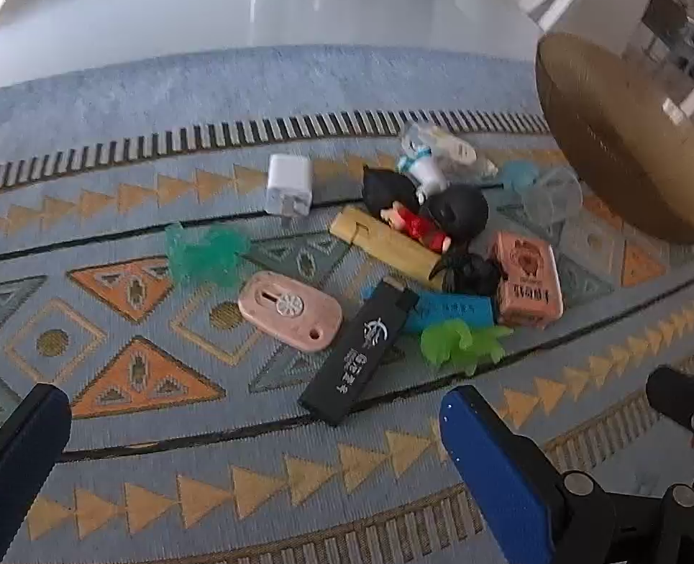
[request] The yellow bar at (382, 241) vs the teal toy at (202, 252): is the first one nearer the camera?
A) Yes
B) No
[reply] B) No
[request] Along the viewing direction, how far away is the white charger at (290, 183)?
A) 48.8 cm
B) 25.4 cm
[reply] B) 25.4 cm
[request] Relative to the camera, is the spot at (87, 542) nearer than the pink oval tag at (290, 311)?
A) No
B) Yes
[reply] B) Yes
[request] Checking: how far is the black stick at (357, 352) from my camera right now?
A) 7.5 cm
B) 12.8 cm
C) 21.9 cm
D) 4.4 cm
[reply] C) 21.9 cm
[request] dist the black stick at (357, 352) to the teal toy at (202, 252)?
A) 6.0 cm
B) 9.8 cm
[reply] B) 9.8 cm
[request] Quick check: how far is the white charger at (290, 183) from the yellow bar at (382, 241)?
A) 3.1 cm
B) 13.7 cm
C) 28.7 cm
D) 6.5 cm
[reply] D) 6.5 cm
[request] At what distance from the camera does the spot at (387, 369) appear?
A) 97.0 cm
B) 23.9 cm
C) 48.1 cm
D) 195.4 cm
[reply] B) 23.9 cm
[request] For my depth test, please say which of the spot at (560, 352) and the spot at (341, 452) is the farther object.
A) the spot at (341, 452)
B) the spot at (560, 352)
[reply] B) the spot at (560, 352)
